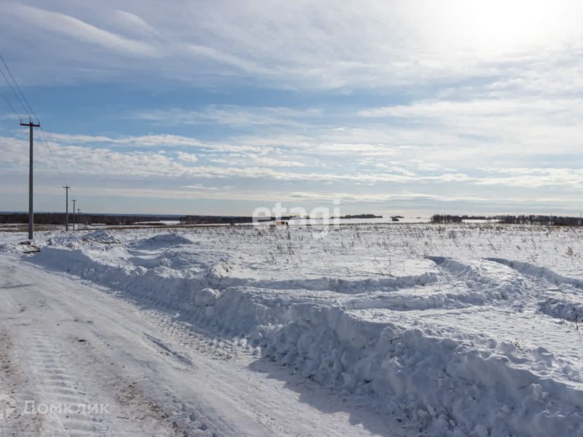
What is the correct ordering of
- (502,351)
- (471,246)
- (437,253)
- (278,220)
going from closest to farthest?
(502,351), (437,253), (471,246), (278,220)

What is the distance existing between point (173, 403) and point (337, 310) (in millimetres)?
3335

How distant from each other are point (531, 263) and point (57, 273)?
54.3 feet

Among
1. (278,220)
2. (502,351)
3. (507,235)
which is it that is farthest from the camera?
(278,220)

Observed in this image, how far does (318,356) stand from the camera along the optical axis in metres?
6.61

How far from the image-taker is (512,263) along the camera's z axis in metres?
13.7

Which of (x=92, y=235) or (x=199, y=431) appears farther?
(x=92, y=235)

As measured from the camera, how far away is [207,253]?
16.5 metres

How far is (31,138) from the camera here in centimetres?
3035

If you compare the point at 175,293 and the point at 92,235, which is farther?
the point at 92,235

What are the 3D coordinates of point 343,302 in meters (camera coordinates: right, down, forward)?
(1.12, 1.80, 8.85)

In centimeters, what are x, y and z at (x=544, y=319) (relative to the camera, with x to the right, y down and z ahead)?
(491, 196, 795)

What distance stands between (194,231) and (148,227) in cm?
1984

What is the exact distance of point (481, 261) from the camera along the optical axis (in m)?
14.4

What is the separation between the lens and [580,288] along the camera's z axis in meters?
9.78

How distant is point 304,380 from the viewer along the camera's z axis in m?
6.05

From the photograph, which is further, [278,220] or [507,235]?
[278,220]

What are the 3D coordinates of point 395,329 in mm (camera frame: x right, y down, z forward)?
(1622, 1736, 6425)

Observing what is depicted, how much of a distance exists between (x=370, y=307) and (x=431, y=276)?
3.66 meters

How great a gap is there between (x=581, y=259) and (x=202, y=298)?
43.4 feet

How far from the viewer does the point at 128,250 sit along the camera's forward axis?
67.4 ft

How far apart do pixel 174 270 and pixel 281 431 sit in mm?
9577

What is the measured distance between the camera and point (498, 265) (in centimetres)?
1345
